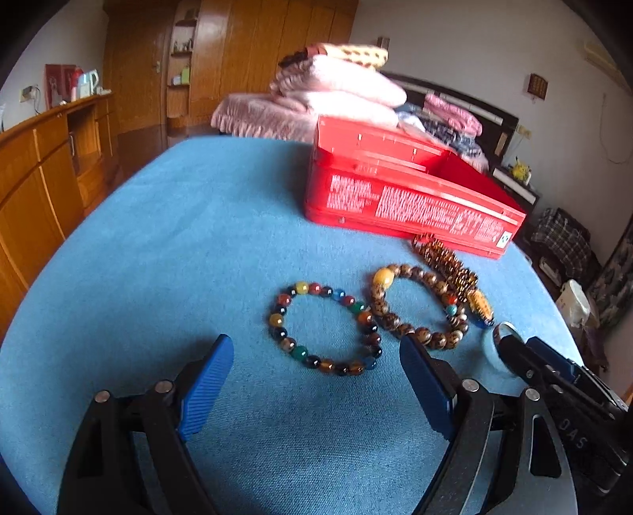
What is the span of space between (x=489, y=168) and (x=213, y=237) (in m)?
2.436

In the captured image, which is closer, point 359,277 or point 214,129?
point 359,277

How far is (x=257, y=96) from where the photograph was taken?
1.475m

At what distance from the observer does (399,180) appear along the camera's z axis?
0.604 feet

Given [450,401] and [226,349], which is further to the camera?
[226,349]

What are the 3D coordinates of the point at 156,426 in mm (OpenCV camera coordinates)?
(-45, 45, 47)

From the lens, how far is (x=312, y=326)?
0.460 ft

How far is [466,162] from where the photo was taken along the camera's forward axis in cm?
31.6

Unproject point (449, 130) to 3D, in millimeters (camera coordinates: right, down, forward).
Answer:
(967, -1016, 1361)

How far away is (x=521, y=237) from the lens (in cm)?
162.7

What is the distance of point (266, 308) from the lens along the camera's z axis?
144mm

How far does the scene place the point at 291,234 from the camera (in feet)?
0.657

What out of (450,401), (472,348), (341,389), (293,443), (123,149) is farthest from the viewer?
(123,149)

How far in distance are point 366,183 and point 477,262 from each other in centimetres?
15.3

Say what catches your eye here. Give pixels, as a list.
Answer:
- multicoloured bead bracelet [324, 328]
- brown wooden bead bracelet [419, 304]
- wooden sideboard [40, 178]

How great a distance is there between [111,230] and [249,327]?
174 millimetres

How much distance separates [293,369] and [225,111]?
7.354 feet

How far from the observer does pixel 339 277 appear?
173 millimetres
